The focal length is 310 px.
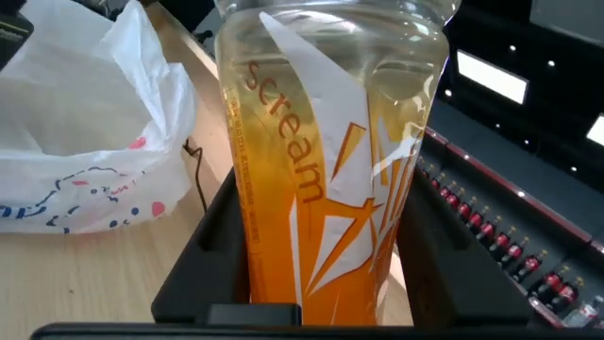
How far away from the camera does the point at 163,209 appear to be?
1.104ft

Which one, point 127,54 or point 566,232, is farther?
point 566,232

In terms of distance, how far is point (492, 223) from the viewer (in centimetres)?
158.4

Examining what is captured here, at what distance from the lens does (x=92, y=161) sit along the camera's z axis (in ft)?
0.714

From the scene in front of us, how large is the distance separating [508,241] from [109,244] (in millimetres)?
1763

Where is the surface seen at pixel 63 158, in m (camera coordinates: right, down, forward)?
(-0.158, -0.009, 0.207)

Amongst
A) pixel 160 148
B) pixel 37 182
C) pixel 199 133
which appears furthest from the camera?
pixel 199 133

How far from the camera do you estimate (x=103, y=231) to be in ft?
0.863

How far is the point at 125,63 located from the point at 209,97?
469 mm

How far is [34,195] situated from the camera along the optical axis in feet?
0.666

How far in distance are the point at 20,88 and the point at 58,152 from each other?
74 mm

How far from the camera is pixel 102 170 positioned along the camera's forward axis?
229 mm

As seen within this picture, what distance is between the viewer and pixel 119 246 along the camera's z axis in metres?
0.264

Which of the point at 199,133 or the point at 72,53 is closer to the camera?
the point at 72,53

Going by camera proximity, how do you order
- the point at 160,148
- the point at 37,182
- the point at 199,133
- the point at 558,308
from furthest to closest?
the point at 558,308
the point at 199,133
the point at 160,148
the point at 37,182

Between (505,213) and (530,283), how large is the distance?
337mm

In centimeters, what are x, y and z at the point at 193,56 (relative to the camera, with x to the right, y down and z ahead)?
(-25.9, -28.2, 75.6)

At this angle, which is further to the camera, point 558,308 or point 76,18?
point 558,308

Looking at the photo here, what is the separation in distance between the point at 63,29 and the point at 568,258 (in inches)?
75.08

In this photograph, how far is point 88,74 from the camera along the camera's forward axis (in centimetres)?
34.2

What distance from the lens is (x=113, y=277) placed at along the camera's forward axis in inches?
9.12

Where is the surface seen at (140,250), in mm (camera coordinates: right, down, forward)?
(-143, 71, 279)
